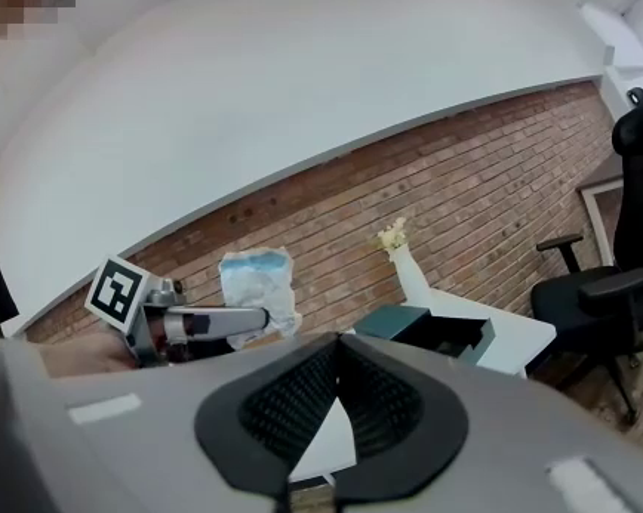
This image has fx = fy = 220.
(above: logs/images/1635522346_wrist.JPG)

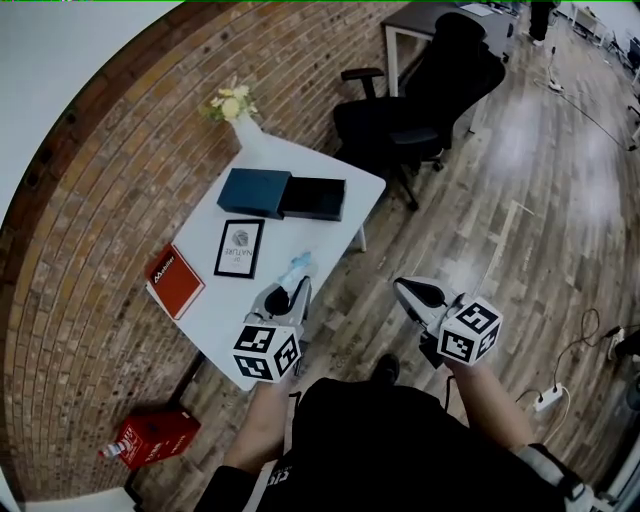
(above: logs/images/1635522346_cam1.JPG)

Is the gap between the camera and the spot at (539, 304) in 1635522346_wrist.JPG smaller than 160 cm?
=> Yep.
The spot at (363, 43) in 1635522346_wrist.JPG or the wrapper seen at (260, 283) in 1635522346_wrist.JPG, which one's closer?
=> The wrapper seen at (260, 283) in 1635522346_wrist.JPG.
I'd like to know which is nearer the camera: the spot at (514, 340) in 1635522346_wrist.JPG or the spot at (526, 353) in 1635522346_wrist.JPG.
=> The spot at (526, 353) in 1635522346_wrist.JPG.
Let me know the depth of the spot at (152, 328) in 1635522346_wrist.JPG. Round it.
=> 20 cm.
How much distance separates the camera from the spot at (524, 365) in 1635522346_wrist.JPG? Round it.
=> 29 cm.
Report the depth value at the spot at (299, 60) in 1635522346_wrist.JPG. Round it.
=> 77 cm.
